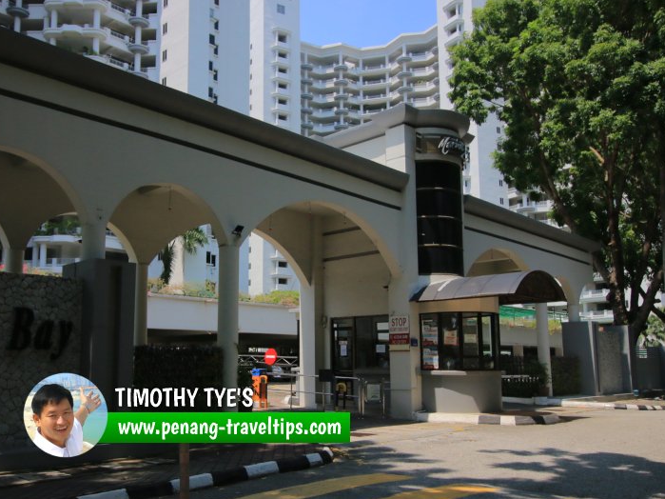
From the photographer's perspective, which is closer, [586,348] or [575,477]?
[575,477]

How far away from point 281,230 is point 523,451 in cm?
1035

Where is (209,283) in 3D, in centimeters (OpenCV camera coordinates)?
(-711, 195, 3551)

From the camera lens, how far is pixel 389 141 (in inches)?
733

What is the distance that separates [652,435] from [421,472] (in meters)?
6.86

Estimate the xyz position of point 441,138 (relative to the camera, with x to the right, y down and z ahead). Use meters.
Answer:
(3.03, -3.12, 18.63)

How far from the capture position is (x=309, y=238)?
2021cm

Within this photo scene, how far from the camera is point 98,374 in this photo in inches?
384

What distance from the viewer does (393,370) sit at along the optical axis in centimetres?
1776

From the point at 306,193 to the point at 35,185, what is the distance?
609 centimetres

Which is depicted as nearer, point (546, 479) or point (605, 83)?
point (546, 479)

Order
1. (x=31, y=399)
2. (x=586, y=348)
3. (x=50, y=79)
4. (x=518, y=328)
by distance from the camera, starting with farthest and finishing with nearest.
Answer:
1. (x=518, y=328)
2. (x=586, y=348)
3. (x=50, y=79)
4. (x=31, y=399)

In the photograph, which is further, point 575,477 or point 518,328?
point 518,328

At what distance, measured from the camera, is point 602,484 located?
8.52 m

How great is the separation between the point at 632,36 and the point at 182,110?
1829 cm

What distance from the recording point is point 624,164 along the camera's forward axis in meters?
26.1

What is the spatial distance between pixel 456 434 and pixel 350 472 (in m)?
5.30

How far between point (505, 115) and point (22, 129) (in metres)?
19.6

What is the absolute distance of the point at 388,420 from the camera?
1671 centimetres

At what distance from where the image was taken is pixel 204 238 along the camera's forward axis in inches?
1774

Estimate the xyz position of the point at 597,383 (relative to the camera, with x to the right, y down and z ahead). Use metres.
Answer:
(10.43, 5.38, 26.14)

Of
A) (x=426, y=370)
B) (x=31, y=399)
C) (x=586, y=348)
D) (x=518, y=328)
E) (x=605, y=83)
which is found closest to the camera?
(x=31, y=399)

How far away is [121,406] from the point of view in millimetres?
10068
